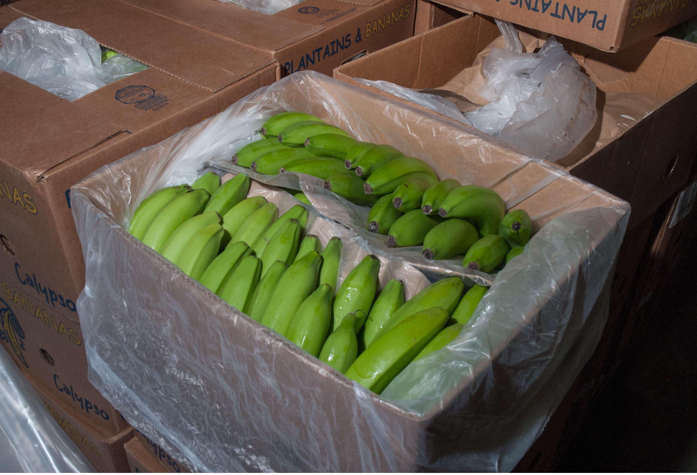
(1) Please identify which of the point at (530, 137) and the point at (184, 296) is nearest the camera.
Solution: point at (184, 296)
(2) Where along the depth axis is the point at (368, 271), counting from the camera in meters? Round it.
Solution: 0.91
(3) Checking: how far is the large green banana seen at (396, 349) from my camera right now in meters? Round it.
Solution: 0.78
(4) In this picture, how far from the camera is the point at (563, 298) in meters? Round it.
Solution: 0.84
